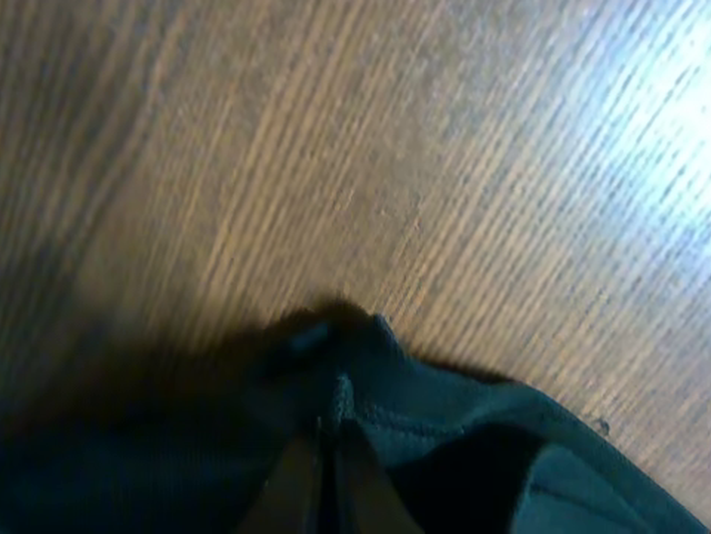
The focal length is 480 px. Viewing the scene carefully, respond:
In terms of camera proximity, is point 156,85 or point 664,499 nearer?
point 156,85

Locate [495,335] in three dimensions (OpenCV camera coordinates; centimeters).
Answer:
(3.5, 1.7, 12.4)

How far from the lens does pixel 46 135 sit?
0.113 metres

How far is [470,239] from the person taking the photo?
0.383 ft

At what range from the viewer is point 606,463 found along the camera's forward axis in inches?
5.19

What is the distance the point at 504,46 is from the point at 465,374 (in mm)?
79

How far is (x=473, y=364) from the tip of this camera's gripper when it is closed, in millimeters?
50

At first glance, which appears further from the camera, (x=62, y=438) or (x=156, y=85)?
(x=62, y=438)

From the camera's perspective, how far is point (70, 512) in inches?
5.90

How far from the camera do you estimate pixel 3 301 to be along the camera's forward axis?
0.420 feet

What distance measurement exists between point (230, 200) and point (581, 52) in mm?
84

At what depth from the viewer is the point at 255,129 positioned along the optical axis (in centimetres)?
11.1

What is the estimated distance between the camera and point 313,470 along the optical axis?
7.0cm

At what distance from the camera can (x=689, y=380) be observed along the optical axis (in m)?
0.126

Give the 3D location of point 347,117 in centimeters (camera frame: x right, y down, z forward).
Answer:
(-0.2, -3.4, 10.9)

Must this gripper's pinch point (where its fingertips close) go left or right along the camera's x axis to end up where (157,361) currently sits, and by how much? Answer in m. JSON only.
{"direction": "left", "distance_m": 0.049}

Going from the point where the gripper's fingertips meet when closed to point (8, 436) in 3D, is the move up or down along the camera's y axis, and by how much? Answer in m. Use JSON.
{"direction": "down", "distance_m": 0.019}

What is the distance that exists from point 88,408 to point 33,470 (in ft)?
0.110

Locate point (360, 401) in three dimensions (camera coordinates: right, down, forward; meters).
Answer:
(0.001, 0.035, 0.127)

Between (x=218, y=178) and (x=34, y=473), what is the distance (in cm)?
11.6

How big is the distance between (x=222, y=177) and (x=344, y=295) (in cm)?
4.2

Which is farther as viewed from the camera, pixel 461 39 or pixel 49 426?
pixel 49 426

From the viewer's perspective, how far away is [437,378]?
126 mm

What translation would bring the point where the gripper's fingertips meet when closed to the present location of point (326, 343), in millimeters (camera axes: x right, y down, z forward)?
(-2, -14, 32)
